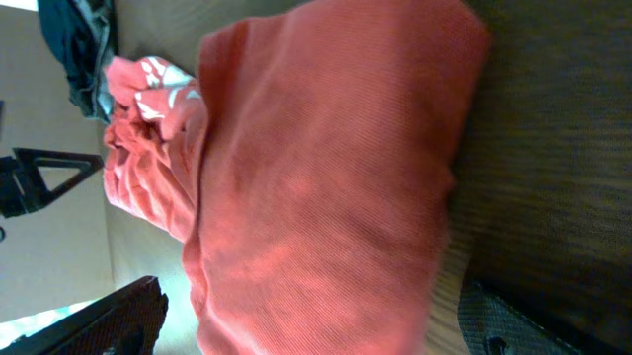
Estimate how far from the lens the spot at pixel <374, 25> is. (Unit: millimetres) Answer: Approximately 94 mm.
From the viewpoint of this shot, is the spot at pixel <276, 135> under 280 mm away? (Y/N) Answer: Y
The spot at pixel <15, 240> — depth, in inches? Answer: Its depth is about 32.6 in.
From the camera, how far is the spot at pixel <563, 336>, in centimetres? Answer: Roughly 6.1 cm.
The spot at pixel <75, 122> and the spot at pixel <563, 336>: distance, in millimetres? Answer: Close to 1033 mm.
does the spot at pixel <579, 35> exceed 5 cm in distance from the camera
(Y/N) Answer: Y
